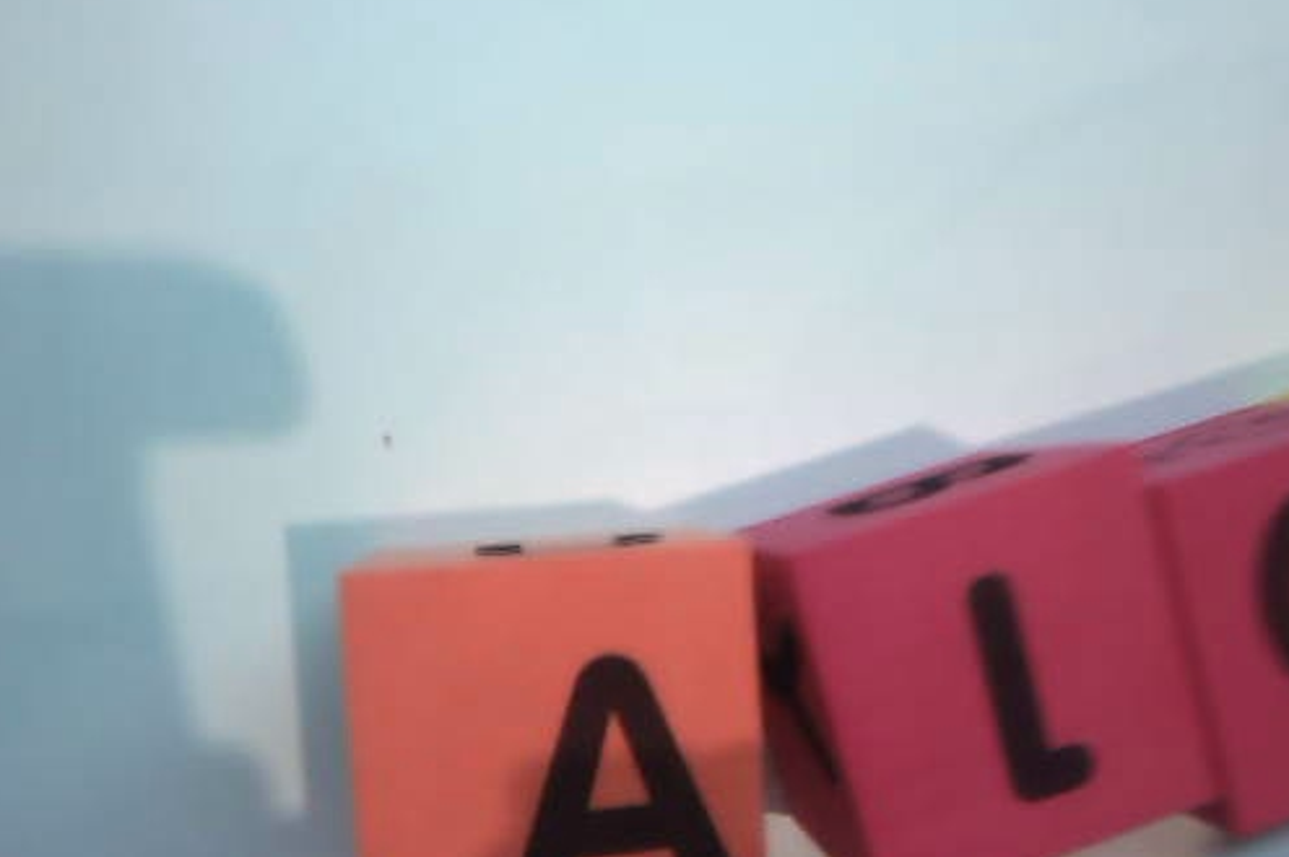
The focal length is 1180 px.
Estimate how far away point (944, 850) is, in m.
0.158
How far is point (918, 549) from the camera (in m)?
0.156
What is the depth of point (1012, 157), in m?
0.213
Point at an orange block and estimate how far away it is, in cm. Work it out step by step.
Location: (557, 697)
Edges: (354, 769), (759, 741)
Size in pixels = √((759 - 354)² + (769 - 741)²) = 406 px
True size ≈ 5.1 cm
Depth = focal length × true size / size in pixels = 1180 × 5.1 / 406 = 14.8 cm
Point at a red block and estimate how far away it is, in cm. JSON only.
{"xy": [978, 697], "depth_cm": 15.8}
